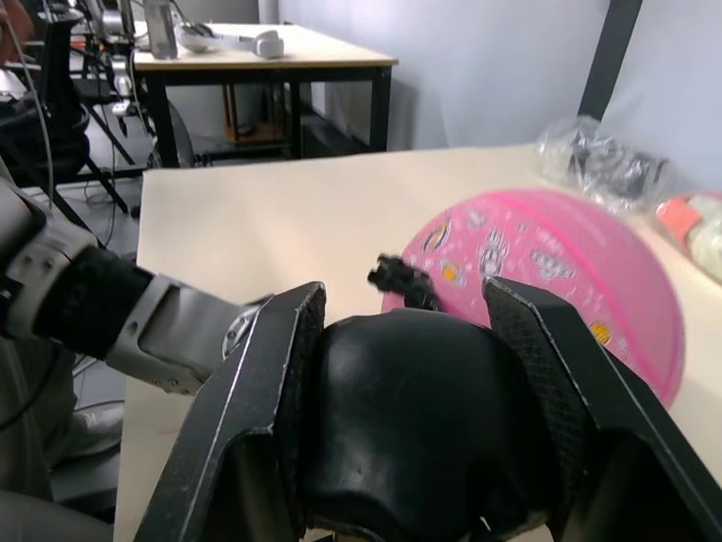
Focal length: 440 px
Prompt: Depth estimate for point <143, 489>, please. Measure in metres.
Response: 0.26

Prompt: Depth-wise, how much farther is point <637, 64> than point <304, 322> in metres?
Response: 0.76

Prompt: Which one is more distant from the lens: point <160, 108> or point <342, 525>?
Response: point <160, 108>

Prompt: Can you tell how far point <498, 490> is from the camera in metres?
Response: 0.06

Prompt: Can you estimate how far point <304, 322> is from point <637, 64> in metres?
Response: 1.03

Prompt: Estimate the camera's range to point <473, 364>. Measure in metres.
Response: 0.07

